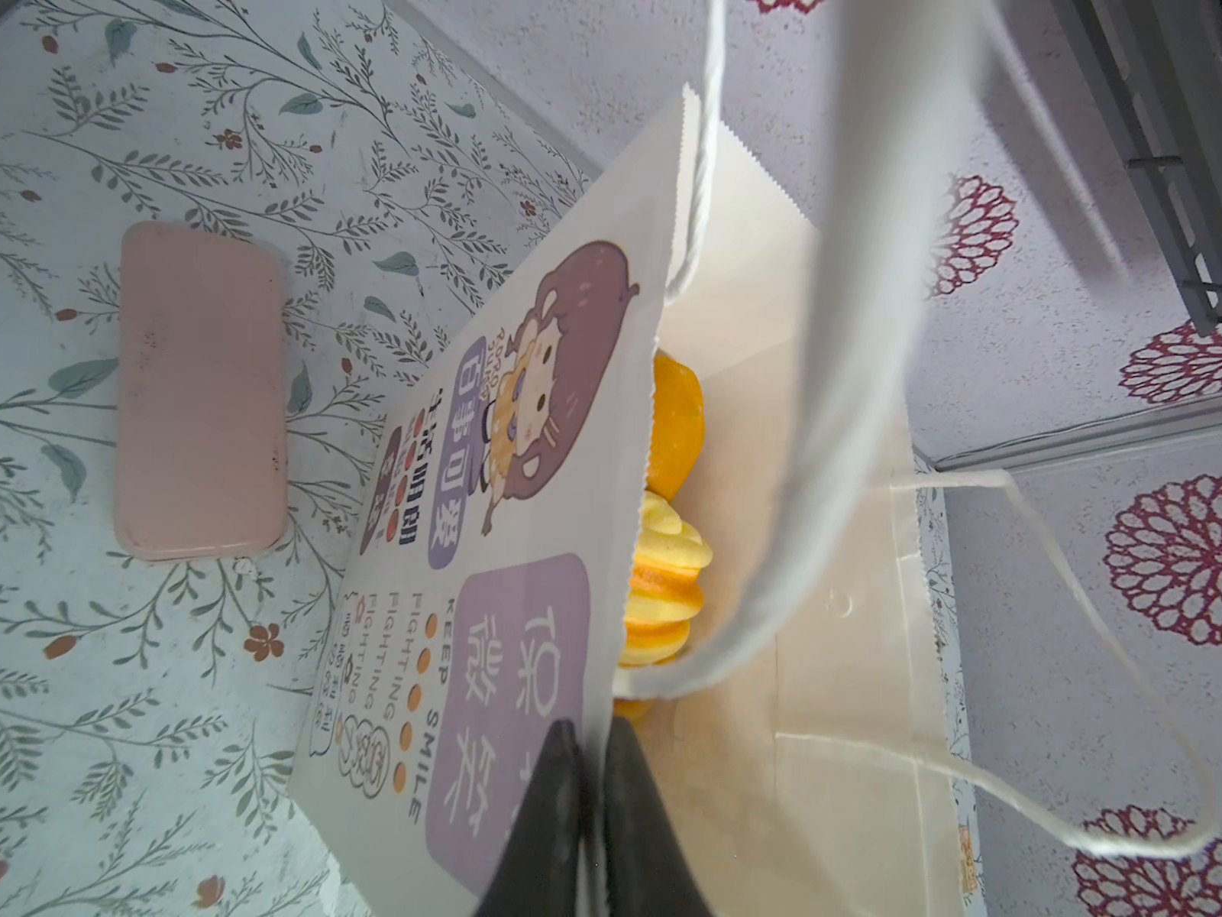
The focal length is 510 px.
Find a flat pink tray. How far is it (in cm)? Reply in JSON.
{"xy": [198, 398], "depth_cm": 26.0}
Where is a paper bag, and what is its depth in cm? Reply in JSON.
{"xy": [509, 491], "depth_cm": 14.4}
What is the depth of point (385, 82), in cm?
40.7
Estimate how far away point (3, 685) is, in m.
0.220
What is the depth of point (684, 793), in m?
0.192
